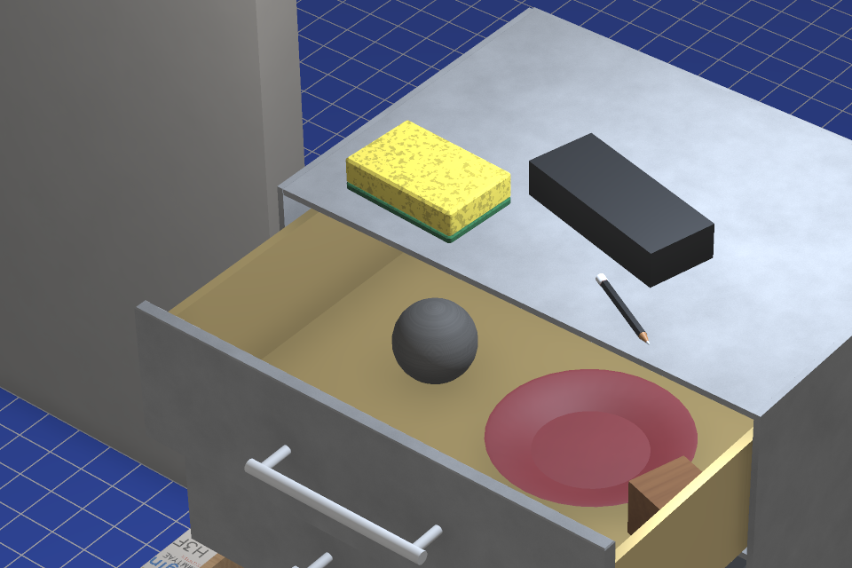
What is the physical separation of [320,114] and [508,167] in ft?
8.101

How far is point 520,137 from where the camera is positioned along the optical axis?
265.8cm

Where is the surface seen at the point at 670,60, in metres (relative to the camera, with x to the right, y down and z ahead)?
(0.373, -0.341, 5.175)

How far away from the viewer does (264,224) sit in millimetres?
4013

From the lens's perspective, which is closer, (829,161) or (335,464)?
(335,464)

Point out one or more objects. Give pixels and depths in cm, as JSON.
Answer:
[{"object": "ball", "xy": [435, 341], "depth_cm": 258.0}, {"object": "plate", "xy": [587, 435], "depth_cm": 256.6}]

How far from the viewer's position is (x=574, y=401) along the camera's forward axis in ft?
8.504

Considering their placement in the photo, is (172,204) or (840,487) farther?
(172,204)

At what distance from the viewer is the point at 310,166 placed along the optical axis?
103.61 inches

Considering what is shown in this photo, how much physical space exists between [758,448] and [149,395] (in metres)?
0.470

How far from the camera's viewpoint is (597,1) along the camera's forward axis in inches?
209.07

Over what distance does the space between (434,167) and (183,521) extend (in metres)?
1.853

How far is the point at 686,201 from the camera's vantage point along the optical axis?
101.82 inches

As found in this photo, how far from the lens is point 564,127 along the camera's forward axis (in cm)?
266.8

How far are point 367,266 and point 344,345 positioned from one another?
88 mm

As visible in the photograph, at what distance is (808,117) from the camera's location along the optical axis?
5048mm

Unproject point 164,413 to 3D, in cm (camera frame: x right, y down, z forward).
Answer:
(-19.7, 9.7, 255.2)

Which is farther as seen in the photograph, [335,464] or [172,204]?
[172,204]
